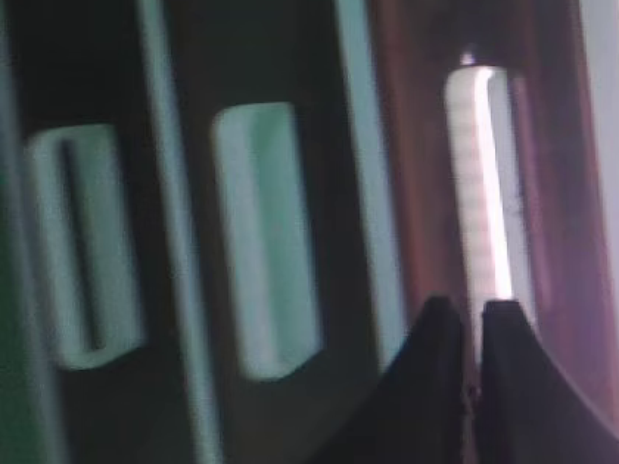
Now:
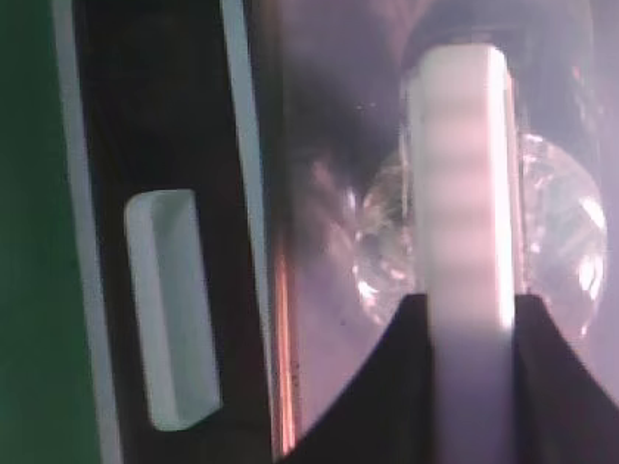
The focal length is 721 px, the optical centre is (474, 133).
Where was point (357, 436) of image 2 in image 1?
on the gripper
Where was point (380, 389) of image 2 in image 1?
on the gripper
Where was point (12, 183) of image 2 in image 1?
out of view
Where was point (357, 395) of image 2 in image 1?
on the gripper
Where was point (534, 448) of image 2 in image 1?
on the gripper
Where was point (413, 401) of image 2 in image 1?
on the gripper
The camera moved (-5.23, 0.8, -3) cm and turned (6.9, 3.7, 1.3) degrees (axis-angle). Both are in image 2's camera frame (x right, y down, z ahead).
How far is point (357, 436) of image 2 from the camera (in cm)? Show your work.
Same point in image 1: it moves with the camera, so can't triangulate
Estimated depth ≈ 7.6 cm
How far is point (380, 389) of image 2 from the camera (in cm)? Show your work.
Same point in image 1: it moves with the camera, so can't triangulate
Estimated depth ≈ 8.5 cm
